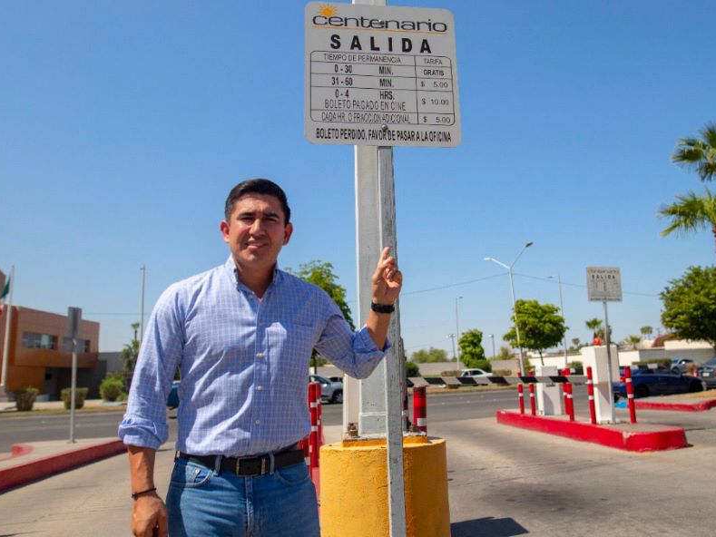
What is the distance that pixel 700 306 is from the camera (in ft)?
133

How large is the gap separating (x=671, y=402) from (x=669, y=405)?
0.48 meters

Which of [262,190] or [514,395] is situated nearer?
[262,190]

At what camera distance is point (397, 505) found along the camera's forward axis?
2.16 meters

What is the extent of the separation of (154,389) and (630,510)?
4.62 metres

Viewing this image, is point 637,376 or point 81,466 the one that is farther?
point 637,376

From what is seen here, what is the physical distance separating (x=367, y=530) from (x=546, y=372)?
11126 millimetres

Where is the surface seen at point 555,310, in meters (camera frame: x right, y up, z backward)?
(16.51, -3.52, -47.58)

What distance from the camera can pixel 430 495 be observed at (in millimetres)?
3460

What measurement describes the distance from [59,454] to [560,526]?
777 centimetres

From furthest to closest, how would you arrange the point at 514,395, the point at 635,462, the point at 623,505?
the point at 514,395 → the point at 635,462 → the point at 623,505

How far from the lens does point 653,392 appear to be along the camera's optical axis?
20.7 meters

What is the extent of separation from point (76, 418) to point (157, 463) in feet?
52.6

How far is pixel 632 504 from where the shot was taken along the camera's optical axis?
5.10 meters

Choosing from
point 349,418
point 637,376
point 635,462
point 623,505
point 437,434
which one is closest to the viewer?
point 349,418

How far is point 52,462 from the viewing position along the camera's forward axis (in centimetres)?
862

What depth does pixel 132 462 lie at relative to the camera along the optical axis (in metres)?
1.74

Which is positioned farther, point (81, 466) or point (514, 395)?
point (514, 395)

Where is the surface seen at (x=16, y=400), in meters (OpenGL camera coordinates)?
(-18.15, -7.02, -29.89)

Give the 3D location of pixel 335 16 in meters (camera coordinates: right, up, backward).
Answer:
(-0.10, 1.09, -2.46)

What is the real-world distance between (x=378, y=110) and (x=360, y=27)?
15.2 inches

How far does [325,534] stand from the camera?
350 centimetres

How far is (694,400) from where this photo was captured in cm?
1498
